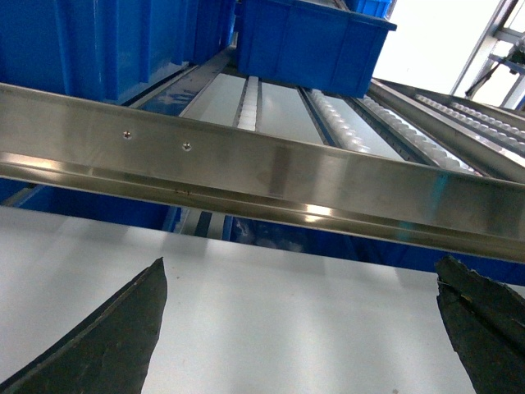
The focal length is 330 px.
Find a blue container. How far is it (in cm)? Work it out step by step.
Pixel: (294, 41)
Endpoints: (240, 30), (376, 59)
Apparent size = √((376 − 240)² + (59 − 30)²) = 139 px
Actual size ≈ 31.7 cm
Depth = focal length × actual size / apparent size = 330 × 31.7 / 139 = 75.3 cm
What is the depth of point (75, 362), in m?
0.07
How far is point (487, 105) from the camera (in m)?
1.21
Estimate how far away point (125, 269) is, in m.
0.38
